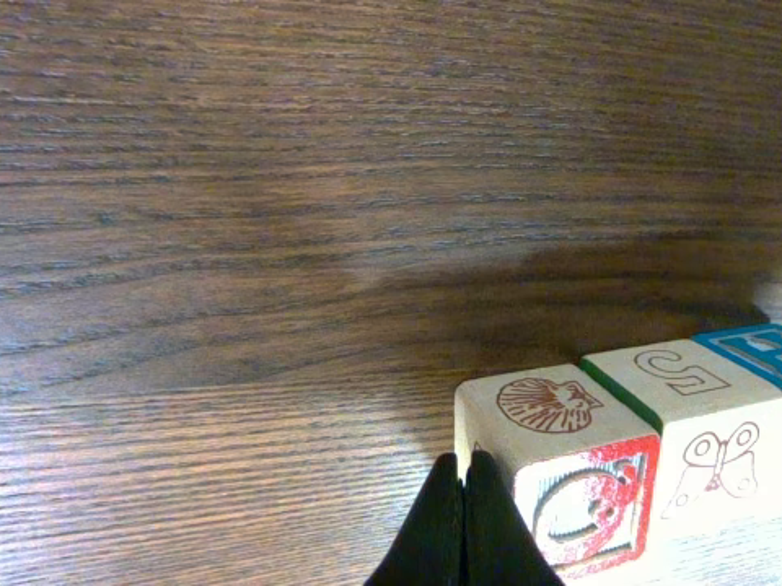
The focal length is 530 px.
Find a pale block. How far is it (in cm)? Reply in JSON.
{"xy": [574, 448], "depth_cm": 9.1}
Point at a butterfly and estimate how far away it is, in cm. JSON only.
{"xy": [719, 458], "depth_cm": 10.3}
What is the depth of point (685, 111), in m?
0.113
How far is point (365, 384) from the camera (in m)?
0.107
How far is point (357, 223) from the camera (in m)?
0.097
